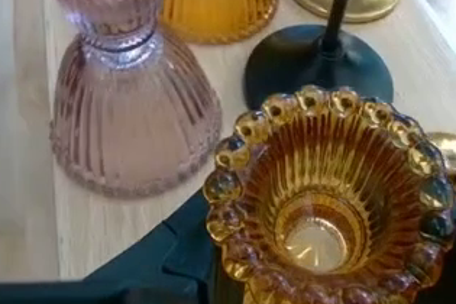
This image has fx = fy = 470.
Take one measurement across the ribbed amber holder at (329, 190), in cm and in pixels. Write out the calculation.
Real size ≈ 3.8 cm
Edges: (208, 229), (454, 225)
Size in the image = √((454 − 208)² + (229 − 225)²) = 246 px
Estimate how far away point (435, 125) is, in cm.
21.4
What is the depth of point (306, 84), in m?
0.199
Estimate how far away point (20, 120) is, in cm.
35.7
